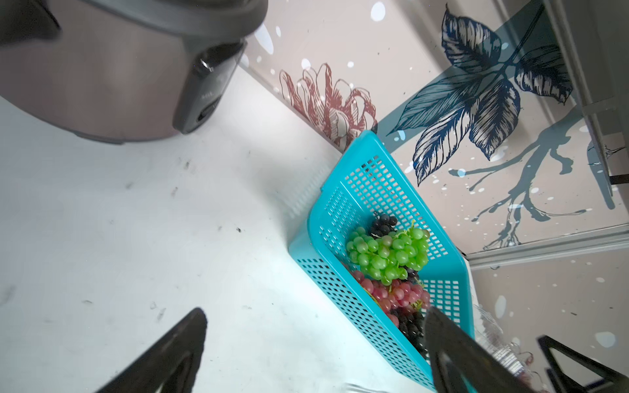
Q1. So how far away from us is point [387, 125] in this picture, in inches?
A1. 19.2 in

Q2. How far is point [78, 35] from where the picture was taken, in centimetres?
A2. 12.6 cm

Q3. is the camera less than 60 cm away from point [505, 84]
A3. yes

